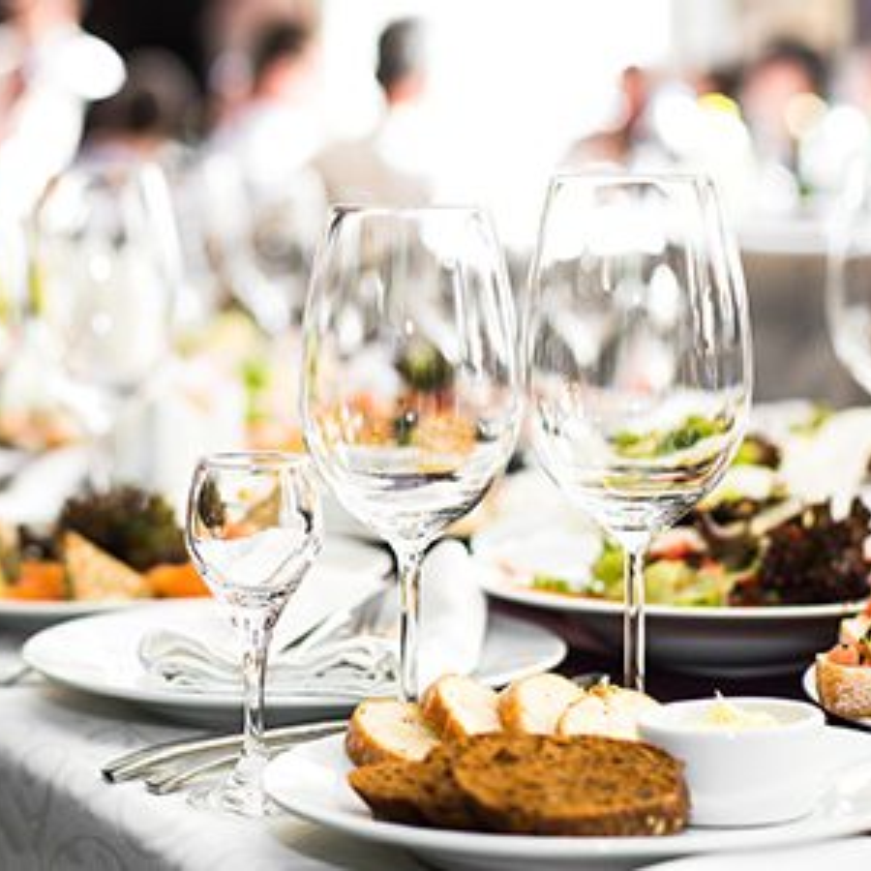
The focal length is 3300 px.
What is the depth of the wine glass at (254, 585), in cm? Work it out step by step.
Opposite edges: (252, 452), (252, 815)
True size ≈ 15.0 cm
Apparent size = 815 - 452 = 363 px
Depth = focal length * true size / apparent size = 3300 * 15.0 / 363 = 136.4 cm
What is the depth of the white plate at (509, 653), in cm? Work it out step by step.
Opposite edges: (25, 643), (555, 667)
True size ≈ 24.9 cm
Apparent size = sqrt((555 - 25)^2 + (667 - 643)^2) = 531 px
Depth = focal length * true size / apparent size = 3300 * 24.9 / 531 = 154.7 cm
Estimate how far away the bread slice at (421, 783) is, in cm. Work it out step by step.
Opposite edges: (348, 775), (476, 828)
True size ≈ 5.1 cm
Apparent size = sqrt((476 - 348)^2 + (828 - 775)^2) = 139 px
Depth = focal length * true size / apparent size = 3300 * 5.1 / 139 = 121.1 cm
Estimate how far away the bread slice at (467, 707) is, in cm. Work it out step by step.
Opposite edges: (422, 707), (499, 707)
True size ≈ 3.1 cm
Apparent size = 499 - 422 = 77 px
Depth = focal length * true size / apparent size = 3300 * 3.1 / 77 = 132.9 cm
